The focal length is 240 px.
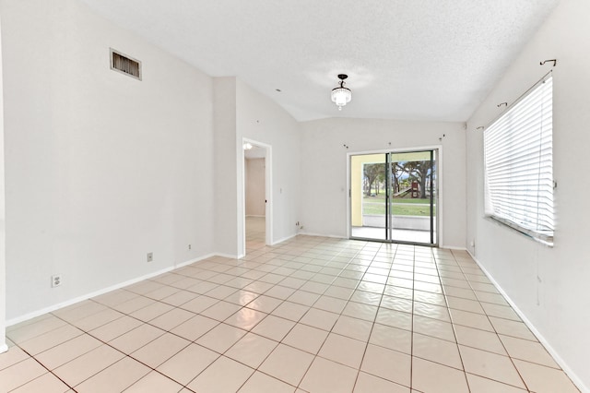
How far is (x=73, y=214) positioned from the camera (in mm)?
2576

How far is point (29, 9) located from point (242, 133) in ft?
8.68

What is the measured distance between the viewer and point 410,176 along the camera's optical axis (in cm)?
521

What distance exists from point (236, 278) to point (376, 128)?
4266 mm

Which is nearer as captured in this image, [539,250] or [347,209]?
[539,250]

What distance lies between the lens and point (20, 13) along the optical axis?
221 centimetres

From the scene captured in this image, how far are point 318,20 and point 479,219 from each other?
3.65m

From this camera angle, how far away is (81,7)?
103 inches

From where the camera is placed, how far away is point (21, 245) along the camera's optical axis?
223 cm

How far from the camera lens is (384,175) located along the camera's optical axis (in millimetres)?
5398

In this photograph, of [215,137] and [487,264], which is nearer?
[487,264]

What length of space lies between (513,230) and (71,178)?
4617 mm

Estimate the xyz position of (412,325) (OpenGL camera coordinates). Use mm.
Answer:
(1052, -1151, -2174)

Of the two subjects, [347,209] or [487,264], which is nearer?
[487,264]

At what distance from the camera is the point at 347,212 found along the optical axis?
580 centimetres

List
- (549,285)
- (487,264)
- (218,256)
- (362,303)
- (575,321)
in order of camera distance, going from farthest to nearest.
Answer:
(218,256), (487,264), (362,303), (549,285), (575,321)

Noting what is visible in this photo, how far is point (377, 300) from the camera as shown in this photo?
2.67 meters

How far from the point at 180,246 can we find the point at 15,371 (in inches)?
85.4

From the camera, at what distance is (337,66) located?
9.88ft

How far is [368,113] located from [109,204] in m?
4.65

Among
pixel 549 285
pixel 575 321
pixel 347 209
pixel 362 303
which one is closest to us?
pixel 575 321

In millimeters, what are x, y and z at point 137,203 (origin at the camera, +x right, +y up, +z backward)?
(-2055, -90, -3176)

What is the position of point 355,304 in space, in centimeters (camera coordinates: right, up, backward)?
(64, -114, -256)
